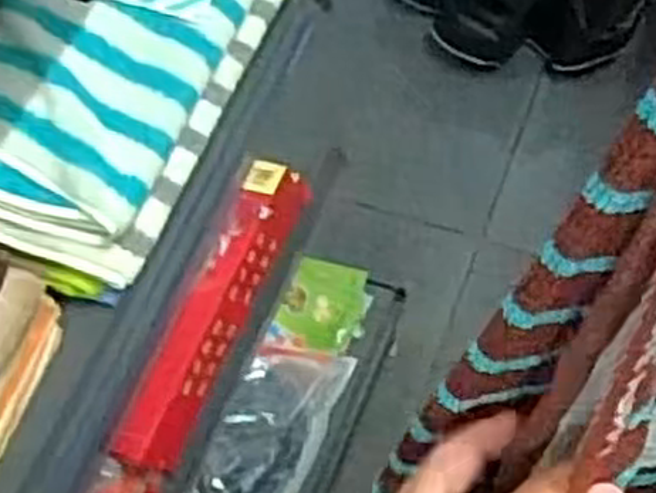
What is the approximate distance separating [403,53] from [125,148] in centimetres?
103.6

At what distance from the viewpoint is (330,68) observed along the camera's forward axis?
162.4 centimetres

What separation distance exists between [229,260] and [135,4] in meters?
0.254

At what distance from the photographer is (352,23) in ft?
5.629

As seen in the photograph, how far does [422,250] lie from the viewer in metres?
1.500

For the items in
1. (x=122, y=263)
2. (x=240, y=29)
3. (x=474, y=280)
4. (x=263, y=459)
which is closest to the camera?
(x=122, y=263)

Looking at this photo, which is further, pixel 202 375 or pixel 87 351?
pixel 202 375

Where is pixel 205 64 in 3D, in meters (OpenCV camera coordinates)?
(-0.087, -0.129, 0.752)

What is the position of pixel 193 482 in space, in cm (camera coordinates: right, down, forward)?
(-13.5, 23.8, 108.4)

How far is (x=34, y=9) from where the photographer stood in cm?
75.3

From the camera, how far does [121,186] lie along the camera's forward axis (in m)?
0.698

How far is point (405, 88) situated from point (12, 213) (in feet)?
3.331

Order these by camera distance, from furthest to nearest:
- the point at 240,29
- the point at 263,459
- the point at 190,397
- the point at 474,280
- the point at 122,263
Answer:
the point at 474,280
the point at 263,459
the point at 190,397
the point at 240,29
the point at 122,263

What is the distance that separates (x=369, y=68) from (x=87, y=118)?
3.176 ft

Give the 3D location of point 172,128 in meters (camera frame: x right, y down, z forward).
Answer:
(-0.106, -0.081, 0.729)

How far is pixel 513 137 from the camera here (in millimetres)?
1589

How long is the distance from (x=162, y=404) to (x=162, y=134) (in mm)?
239

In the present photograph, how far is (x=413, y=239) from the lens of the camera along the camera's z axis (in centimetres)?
151.1

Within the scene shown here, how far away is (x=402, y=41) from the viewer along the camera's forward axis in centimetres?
171.3

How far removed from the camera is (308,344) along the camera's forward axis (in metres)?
1.253

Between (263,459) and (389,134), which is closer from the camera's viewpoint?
(263,459)

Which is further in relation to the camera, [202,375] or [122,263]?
[202,375]

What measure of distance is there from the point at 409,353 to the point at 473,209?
269 mm
